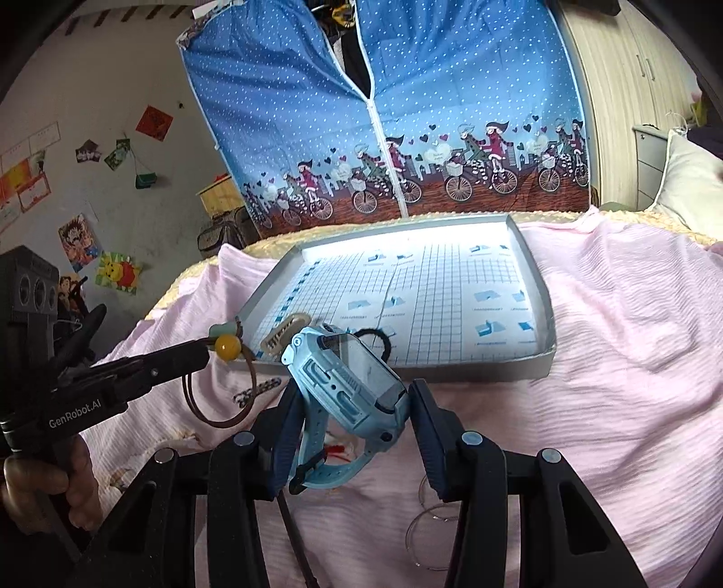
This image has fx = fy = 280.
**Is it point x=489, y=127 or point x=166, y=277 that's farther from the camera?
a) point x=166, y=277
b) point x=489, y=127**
a

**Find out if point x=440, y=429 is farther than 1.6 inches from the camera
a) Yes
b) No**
a

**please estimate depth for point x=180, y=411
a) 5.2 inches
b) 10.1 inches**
b

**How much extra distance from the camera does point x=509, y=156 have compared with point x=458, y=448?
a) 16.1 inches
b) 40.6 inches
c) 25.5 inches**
c

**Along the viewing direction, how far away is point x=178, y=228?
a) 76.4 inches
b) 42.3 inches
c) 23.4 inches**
a

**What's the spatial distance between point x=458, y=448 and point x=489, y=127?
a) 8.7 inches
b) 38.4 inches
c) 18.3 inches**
b

